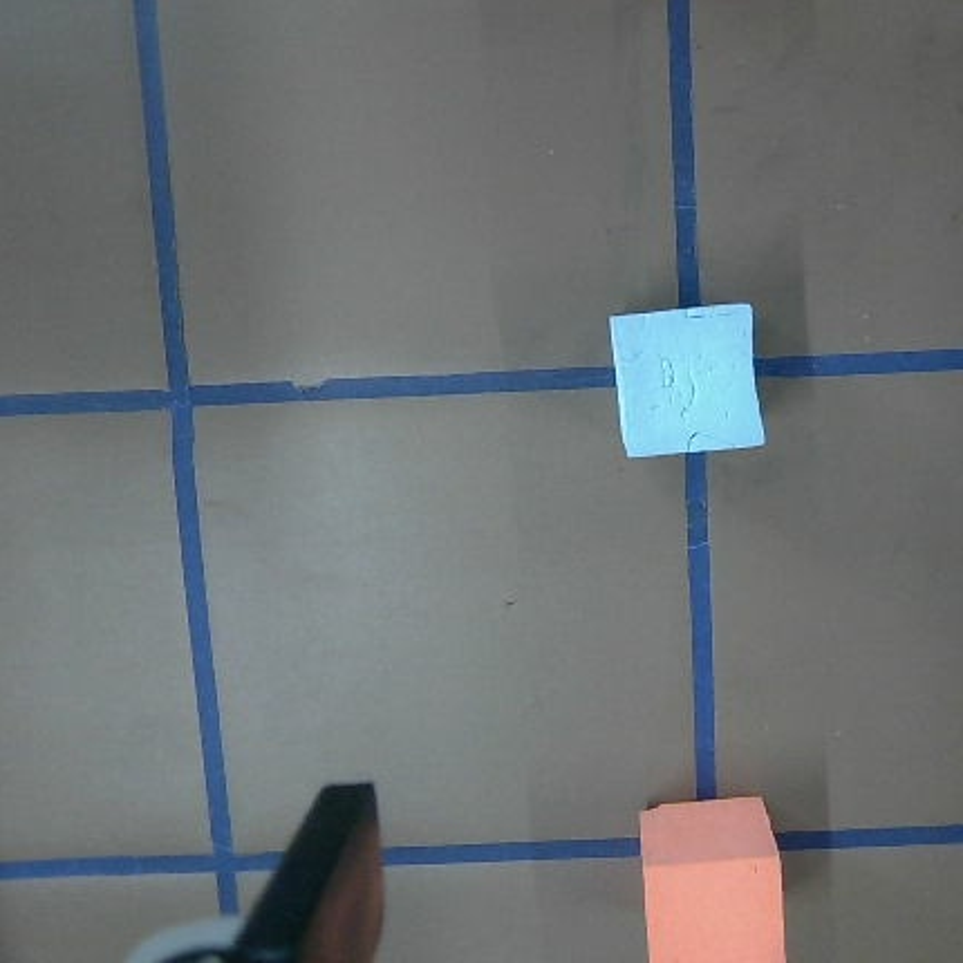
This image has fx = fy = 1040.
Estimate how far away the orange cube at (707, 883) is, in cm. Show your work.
Real size ≈ 6.1 cm
Edges: (646, 888), (780, 878)
Size in the image = sqrt((780 - 646)^2 + (888 - 878)^2) = 134 px
Distance from the camera = focal length * real size / size in the image = 1040 * 6.1 / 134 = 47.3 cm
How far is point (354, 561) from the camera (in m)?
0.51
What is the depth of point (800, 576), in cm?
50.7
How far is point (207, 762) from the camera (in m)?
0.52
